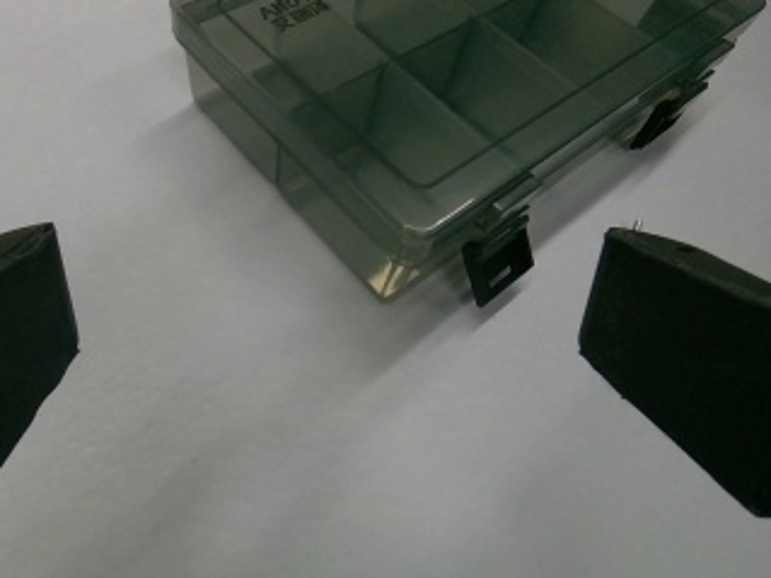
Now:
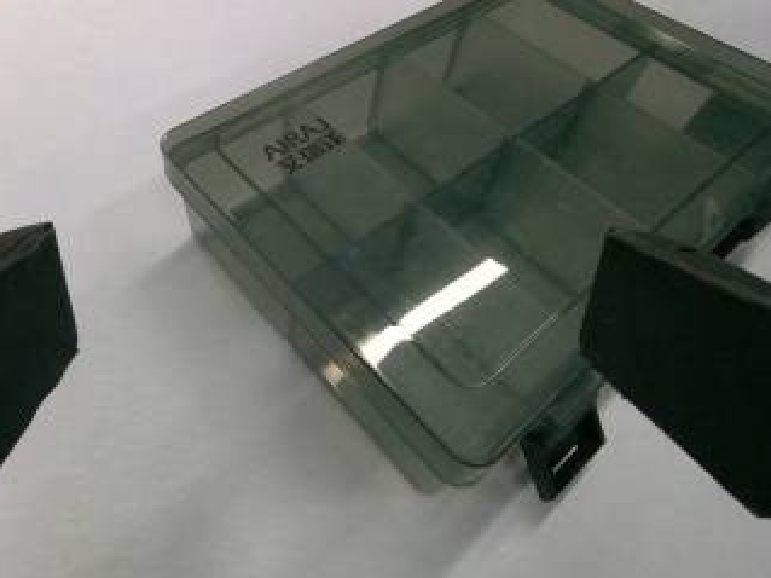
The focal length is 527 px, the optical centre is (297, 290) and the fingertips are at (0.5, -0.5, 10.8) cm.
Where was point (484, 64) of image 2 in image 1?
out of view
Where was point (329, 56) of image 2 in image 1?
out of view
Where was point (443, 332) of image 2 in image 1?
[405, 150]
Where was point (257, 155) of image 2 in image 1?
[254, 15]
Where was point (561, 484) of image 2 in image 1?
[495, 293]
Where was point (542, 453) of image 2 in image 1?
[479, 260]
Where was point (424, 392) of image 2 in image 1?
[383, 187]
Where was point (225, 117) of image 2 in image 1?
out of view
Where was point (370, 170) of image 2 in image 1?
[351, 32]
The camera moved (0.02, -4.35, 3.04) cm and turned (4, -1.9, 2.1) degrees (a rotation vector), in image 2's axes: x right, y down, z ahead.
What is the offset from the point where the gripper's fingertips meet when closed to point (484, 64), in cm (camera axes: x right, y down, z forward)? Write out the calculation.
Same point in image 1: out of view, so can't triangulate
Depth by eye ≈ 22.9 cm
Right of the camera = (x - centre x) * depth / focal length = (484 - 297) * 22.9 / 527 = 8.1 cm
Down from the camera = (y - centre y) * depth / focal length = (64 - 290) * 22.9 / 527 = -9.8 cm
From the fingertips = (right, down, depth) - fingertips = (8.1, -9.8, 22.9) - (0.5, -0.5, 10.8) = (7.6, -9.3, 12.1) cm
Would closing now pinch that exact spot? no
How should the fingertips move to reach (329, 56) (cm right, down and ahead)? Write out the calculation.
Same point in image 1: out of view, so can't triangulate
Depth by eye ≈ 19.9 cm
Right of the camera = (x - centre x) * depth / focal length = (329 - 297) * 19.9 / 527 = 1.2 cm
Down from the camera = (y - centre y) * depth / focal length = (56 - 290) * 19.9 / 527 = -8.8 cm
From the fingertips = (right, down, depth) - fingertips = (1.2, -8.8, 19.9) - (0.5, -0.5, 10.8) = (0.7, -8.3, 9.1) cm
Would closing now pinch that exact spot? no
